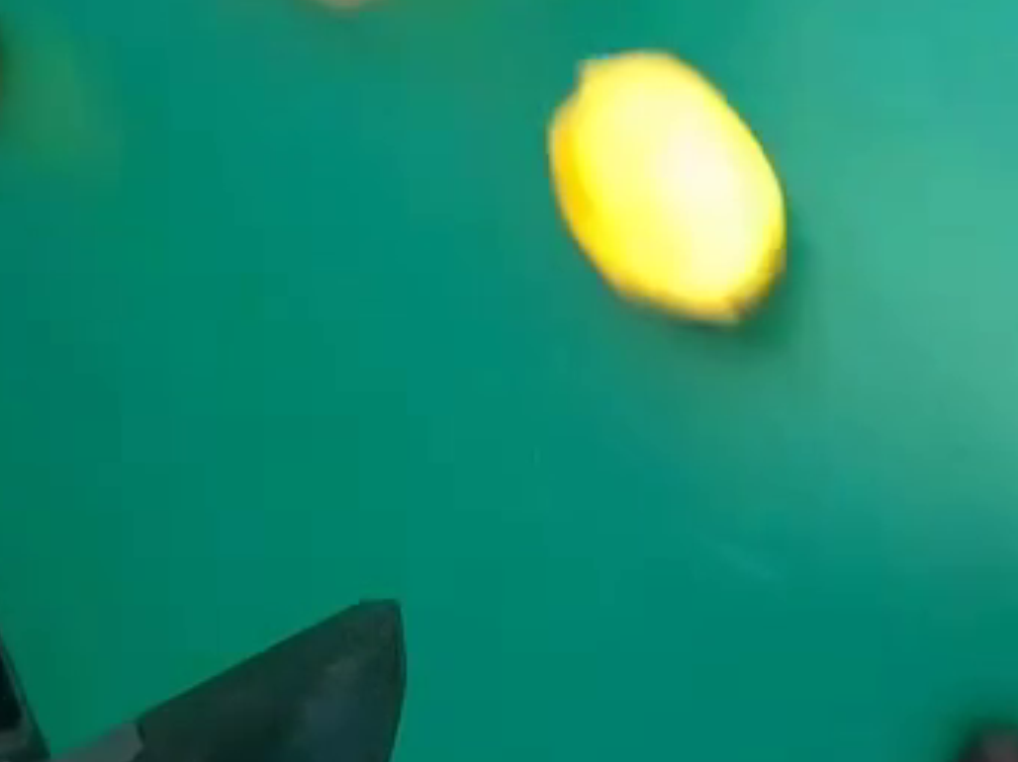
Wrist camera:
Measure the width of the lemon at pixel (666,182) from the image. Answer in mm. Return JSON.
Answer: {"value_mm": 47}
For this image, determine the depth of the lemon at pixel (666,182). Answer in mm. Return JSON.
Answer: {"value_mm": 217}
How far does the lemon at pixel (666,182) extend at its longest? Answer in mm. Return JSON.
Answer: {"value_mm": 68}
